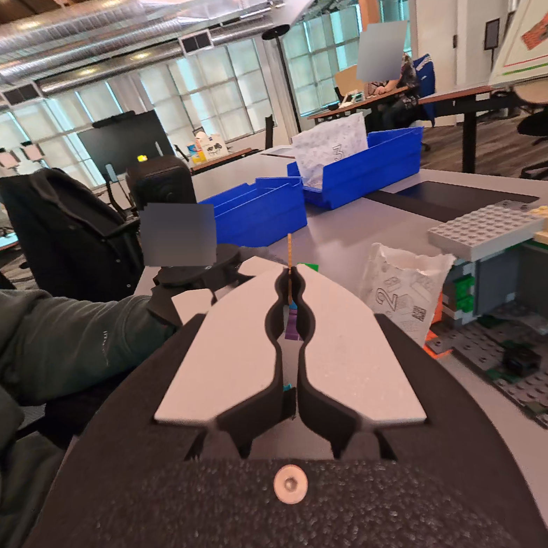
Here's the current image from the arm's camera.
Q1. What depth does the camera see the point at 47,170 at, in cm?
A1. 126.7 centimeters

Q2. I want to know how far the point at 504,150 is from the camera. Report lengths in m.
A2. 2.843 meters

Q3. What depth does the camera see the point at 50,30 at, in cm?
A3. 407.0 centimeters

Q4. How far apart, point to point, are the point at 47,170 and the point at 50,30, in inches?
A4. 173.4 inches

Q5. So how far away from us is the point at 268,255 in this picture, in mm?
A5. 238 millimeters

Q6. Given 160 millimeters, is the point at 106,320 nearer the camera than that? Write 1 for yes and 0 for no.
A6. 0

